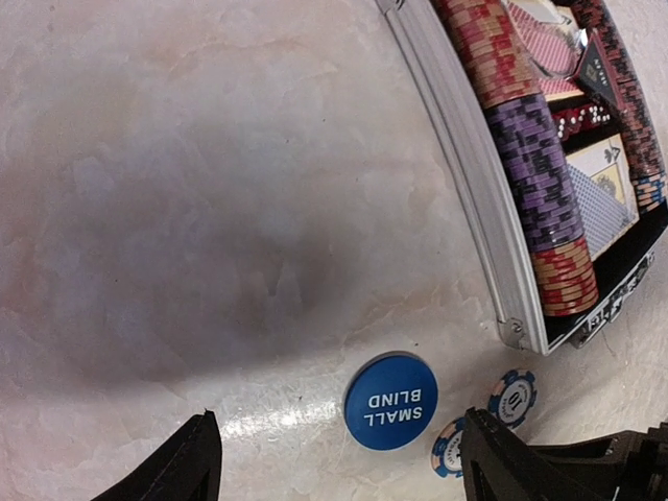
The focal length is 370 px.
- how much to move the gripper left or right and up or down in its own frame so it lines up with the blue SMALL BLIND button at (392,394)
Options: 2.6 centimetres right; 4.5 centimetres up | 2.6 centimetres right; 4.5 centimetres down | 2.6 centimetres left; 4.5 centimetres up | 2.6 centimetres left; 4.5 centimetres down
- 2.6 centimetres right; 4.5 centimetres down
